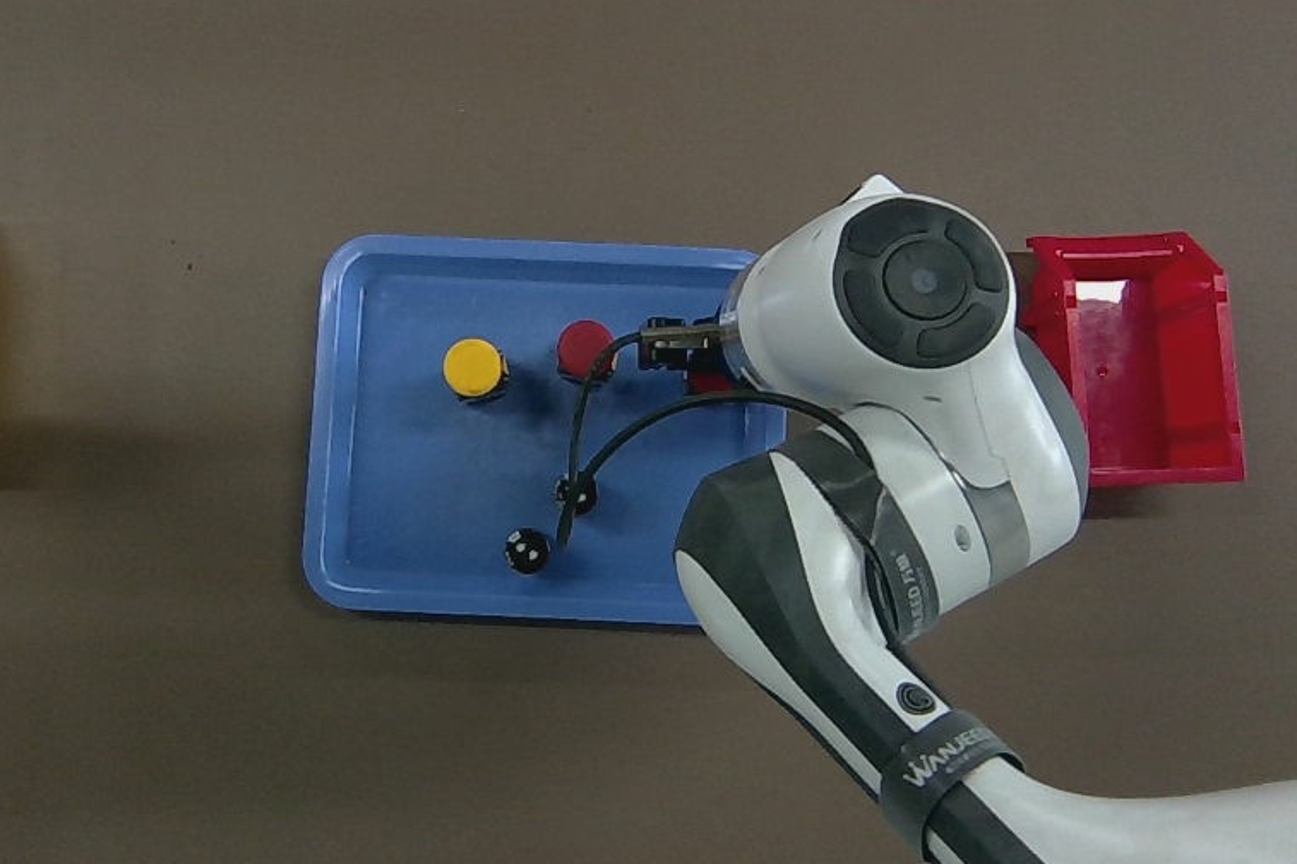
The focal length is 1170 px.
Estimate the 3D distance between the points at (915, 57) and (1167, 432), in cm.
33.0
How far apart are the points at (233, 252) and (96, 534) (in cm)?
22.5
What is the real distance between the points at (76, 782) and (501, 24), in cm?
62.3
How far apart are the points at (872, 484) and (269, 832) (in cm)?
55.6
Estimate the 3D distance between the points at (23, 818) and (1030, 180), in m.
0.856
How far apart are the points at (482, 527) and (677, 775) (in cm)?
22.0
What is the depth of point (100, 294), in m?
0.858
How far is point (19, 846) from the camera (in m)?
0.812
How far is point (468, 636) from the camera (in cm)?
83.7
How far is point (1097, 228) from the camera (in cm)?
87.1
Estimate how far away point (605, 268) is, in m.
0.839
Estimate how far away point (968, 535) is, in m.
0.470
